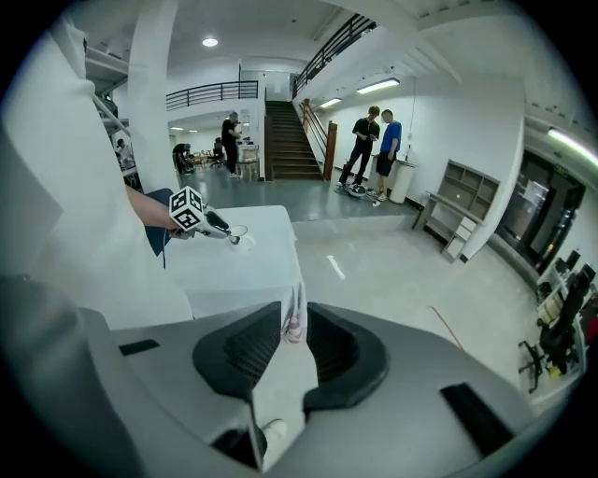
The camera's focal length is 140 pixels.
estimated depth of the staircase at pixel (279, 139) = 3.5 metres.
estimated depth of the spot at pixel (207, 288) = 0.4 metres.
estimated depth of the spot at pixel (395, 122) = 1.7 metres.
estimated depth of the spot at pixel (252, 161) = 2.8 metres.
